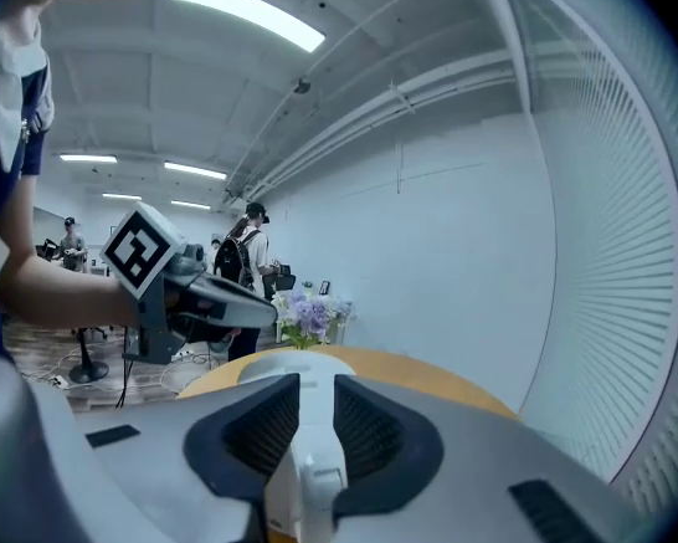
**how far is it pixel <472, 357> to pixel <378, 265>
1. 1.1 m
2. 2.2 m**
1

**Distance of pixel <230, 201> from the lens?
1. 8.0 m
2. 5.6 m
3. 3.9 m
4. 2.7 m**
3

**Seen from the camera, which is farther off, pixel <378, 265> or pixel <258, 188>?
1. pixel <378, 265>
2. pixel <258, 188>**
2

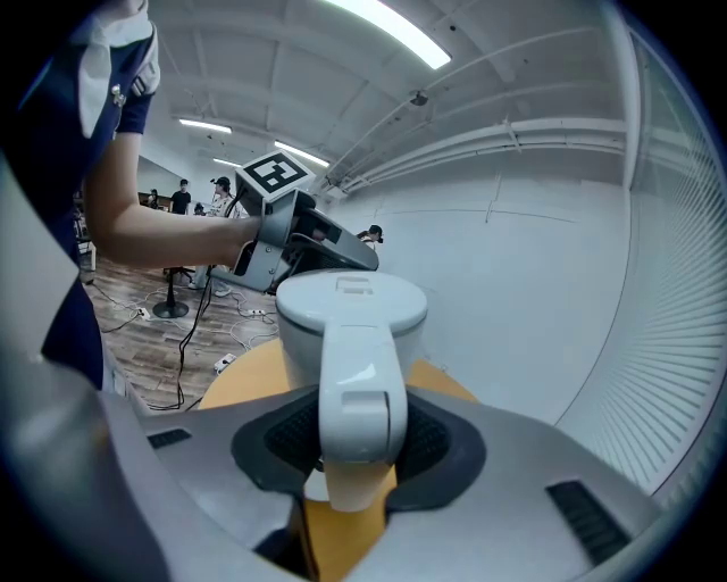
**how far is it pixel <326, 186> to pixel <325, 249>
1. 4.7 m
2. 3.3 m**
1

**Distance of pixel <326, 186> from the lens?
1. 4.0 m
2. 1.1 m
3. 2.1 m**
1

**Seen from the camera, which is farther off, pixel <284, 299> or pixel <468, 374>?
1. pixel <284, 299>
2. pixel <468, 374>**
2

